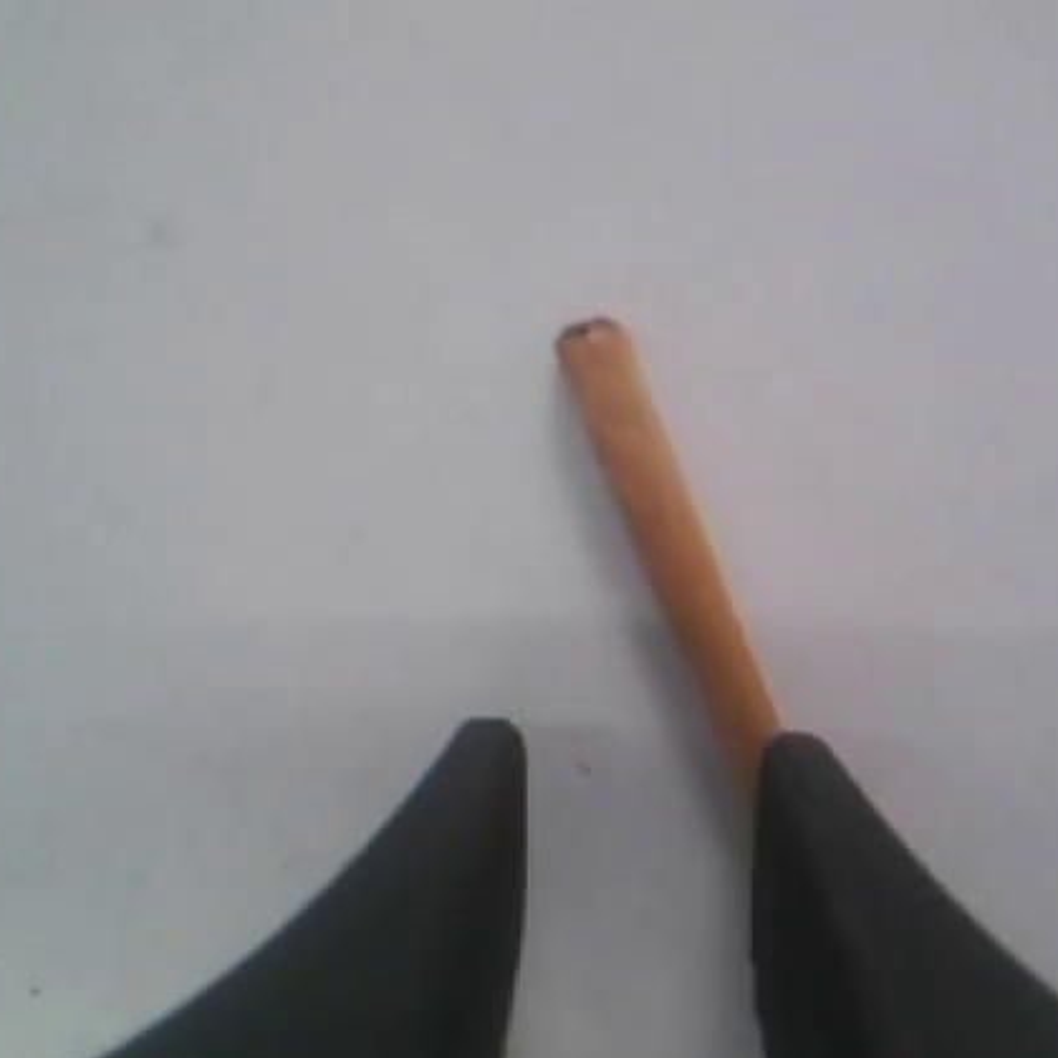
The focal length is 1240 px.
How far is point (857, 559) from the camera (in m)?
0.13
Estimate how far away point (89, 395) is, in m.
0.12
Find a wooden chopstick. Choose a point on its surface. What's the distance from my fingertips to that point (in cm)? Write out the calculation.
Where the fingertips would meet: at (642, 882), depth ≈ 12.0 cm
Wooden chopstick: at (657, 518), depth ≈ 12.7 cm
Forward = object depth − fingertip depth = 12.7 − 12.0 = 0.7 cm
Right of the fingertips ≈ 0.2 cm
Down from the fingertips ≈ -3.5 cm
Distance = √(forward² + right² + down²) = √(0.7² + 0.2² + (-3.5)²) = 3.6 cm
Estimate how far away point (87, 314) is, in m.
0.12
